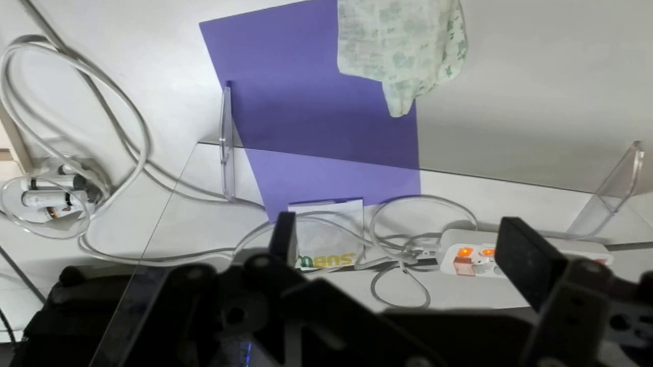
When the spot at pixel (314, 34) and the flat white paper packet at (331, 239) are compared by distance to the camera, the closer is the spot at pixel (314, 34).
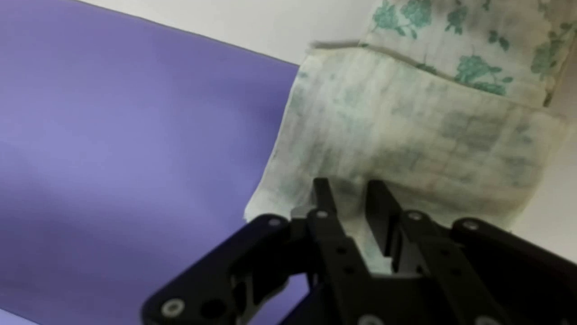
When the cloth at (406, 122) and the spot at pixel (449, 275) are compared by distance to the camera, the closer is the spot at pixel (449, 275).
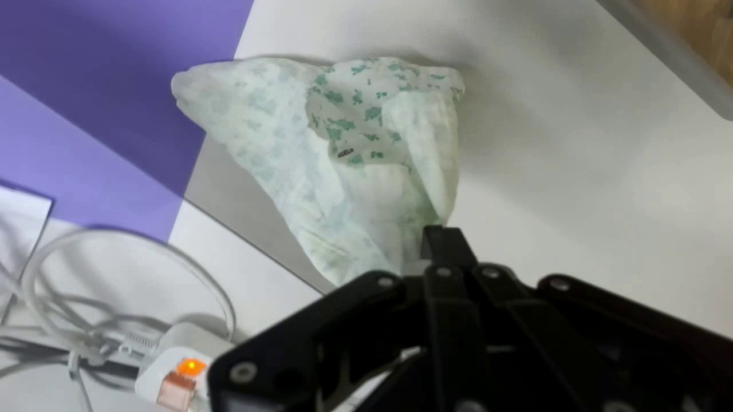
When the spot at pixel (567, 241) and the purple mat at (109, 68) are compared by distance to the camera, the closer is the purple mat at (109, 68).
